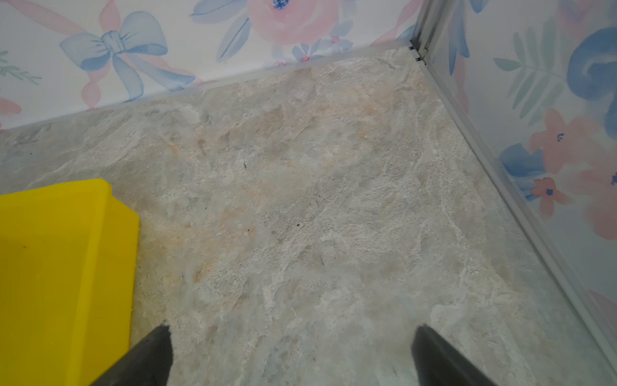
How far off is point x=139, y=133 from whoever took this picture?
38.4 cm.
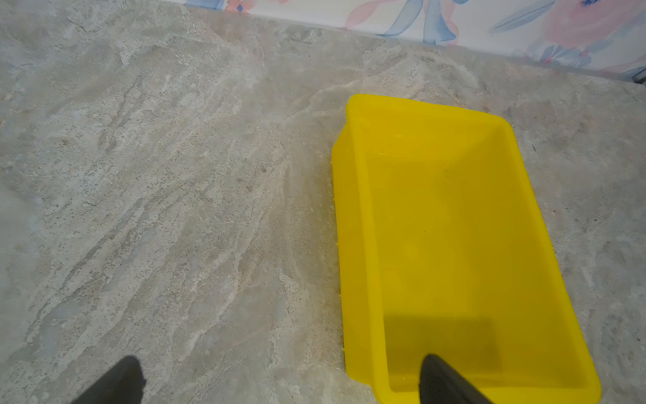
How far off is point x=442, y=332 from whoever took this picture?
29.9 cm.
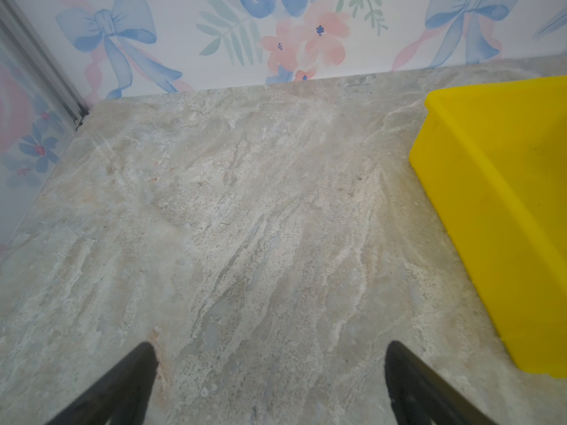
How far off is point x=267, y=89 from whoever took this picture?
41.5 cm.
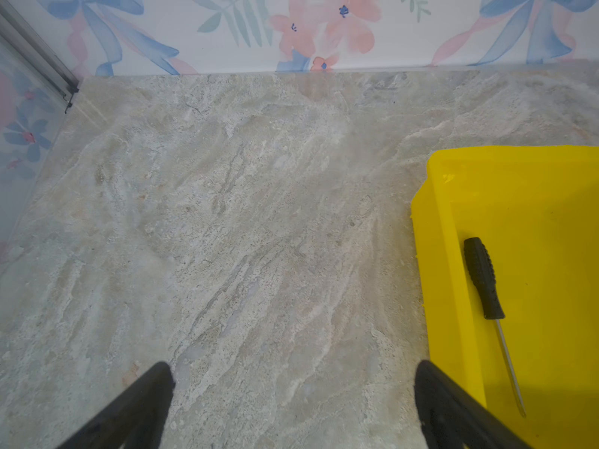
How far off is point x=557, y=385 from whoever took this picture?
22.3 cm.
